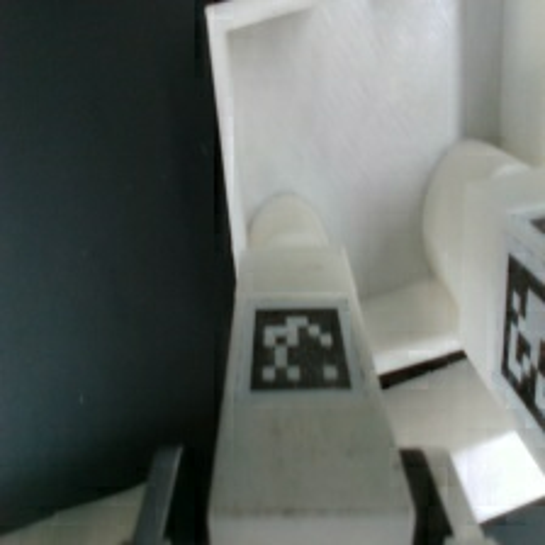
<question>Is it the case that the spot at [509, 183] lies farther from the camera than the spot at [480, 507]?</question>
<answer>No.</answer>
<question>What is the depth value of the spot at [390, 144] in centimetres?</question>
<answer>13.9</answer>
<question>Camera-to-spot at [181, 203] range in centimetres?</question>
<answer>13.7</answer>
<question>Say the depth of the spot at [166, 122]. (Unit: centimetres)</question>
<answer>13.1</answer>
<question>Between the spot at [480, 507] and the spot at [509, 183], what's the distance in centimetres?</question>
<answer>6.9</answer>
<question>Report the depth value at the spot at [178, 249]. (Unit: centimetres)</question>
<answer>14.0</answer>
